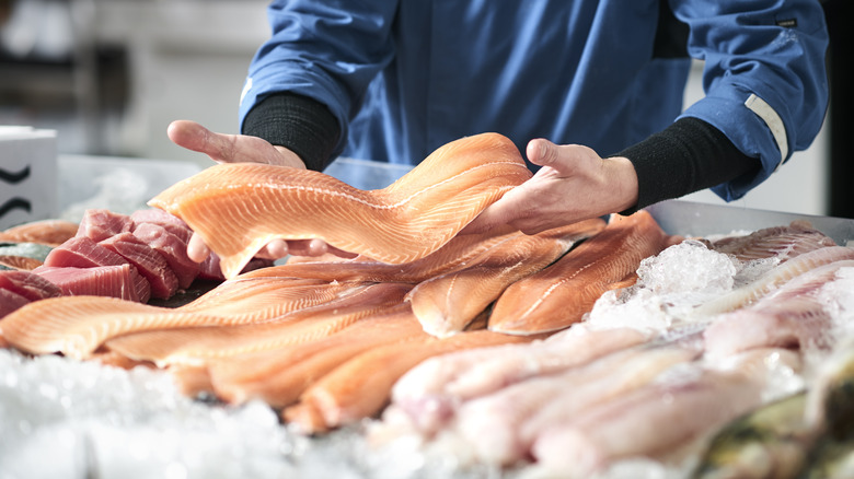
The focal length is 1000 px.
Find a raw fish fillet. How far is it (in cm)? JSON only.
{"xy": [343, 206], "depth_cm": 92.6}
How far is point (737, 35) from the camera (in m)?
1.221
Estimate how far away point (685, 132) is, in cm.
110.8
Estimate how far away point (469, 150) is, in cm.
105.4
